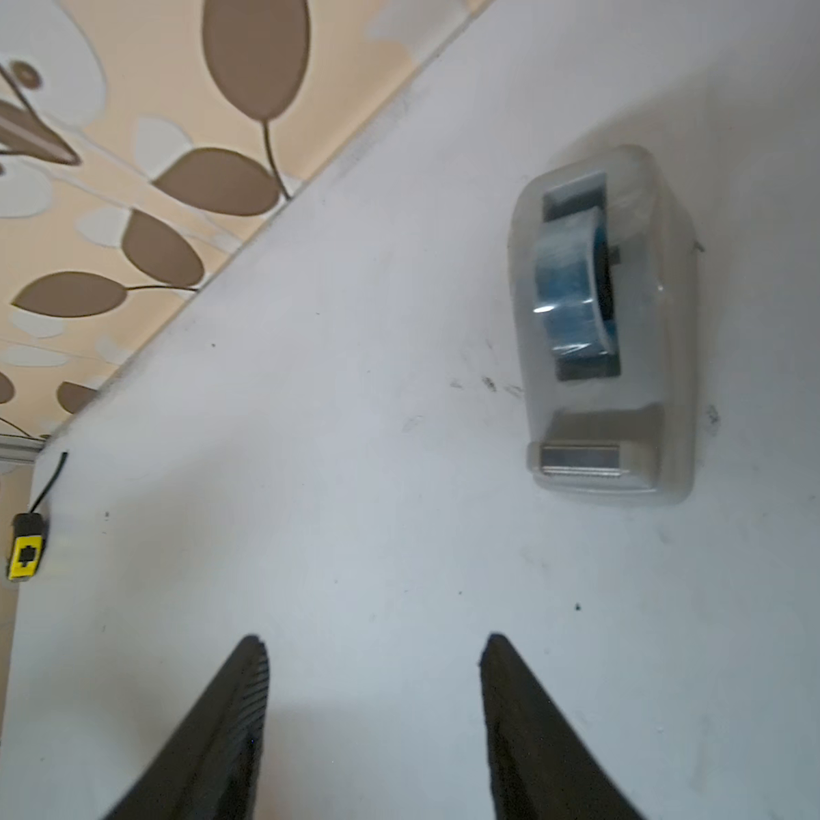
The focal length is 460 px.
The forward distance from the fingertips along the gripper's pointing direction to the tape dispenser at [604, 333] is 8.7 cm.
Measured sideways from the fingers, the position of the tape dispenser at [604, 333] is 7.8 cm to the right.
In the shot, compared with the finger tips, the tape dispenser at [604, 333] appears higher.
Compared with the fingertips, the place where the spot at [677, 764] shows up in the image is lower.
